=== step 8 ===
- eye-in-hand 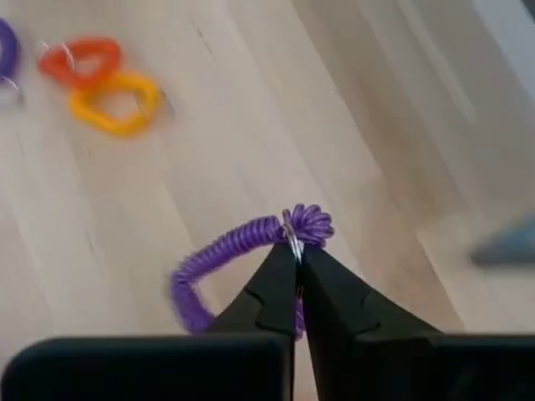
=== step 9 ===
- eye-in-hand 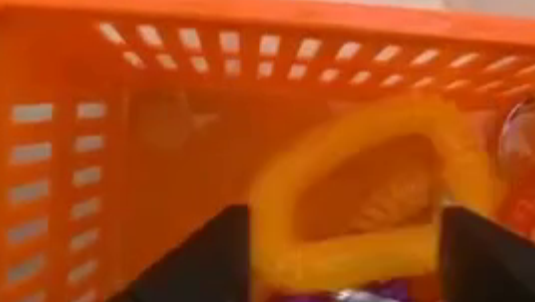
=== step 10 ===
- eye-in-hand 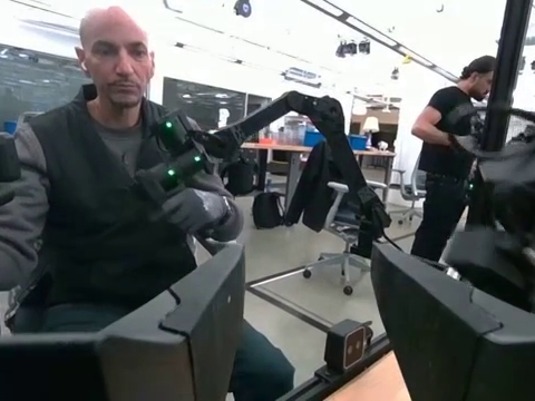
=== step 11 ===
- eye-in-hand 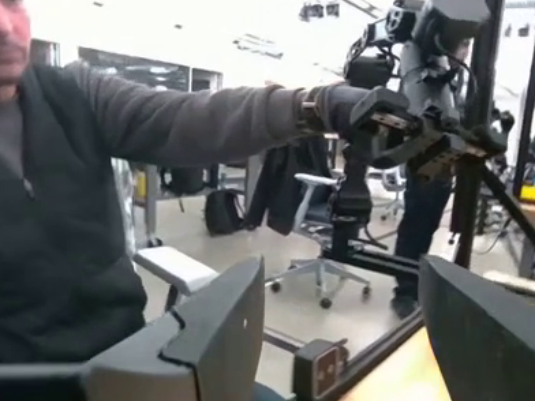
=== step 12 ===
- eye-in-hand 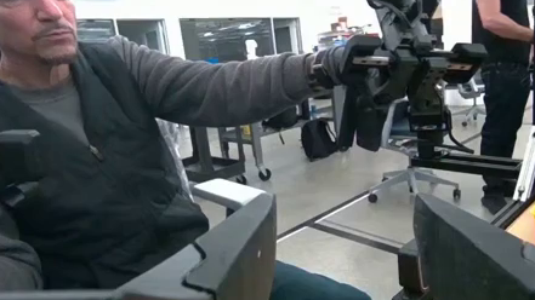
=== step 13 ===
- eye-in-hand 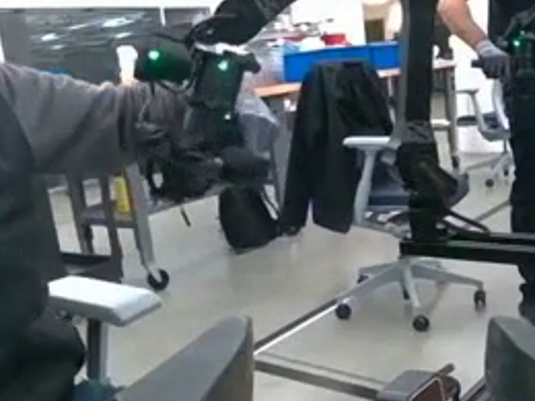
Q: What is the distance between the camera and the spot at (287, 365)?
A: 265.4 cm
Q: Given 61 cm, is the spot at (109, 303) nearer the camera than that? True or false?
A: false
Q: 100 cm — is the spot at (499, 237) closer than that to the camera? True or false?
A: true
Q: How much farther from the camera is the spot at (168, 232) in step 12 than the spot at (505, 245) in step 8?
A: 43.3 cm
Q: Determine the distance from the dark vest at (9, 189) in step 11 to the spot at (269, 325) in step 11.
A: 209.9 cm
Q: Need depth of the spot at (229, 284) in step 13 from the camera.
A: 371.3 cm
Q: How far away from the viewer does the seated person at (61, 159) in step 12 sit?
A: 62.4 cm
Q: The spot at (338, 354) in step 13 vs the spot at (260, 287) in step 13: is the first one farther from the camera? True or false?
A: false
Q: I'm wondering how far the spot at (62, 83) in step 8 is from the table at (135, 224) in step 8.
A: 10.6 cm
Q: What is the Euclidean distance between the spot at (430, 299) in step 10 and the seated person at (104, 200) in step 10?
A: 71.7 cm
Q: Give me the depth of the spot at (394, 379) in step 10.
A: 43.4 cm
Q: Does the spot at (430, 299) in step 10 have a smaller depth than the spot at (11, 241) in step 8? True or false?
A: true
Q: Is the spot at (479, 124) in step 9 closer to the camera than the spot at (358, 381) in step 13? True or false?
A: true
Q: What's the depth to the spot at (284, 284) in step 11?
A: 321.1 cm
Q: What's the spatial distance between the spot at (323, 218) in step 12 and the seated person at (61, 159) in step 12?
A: 234.8 cm
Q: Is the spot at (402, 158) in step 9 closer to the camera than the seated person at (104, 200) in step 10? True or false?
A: true
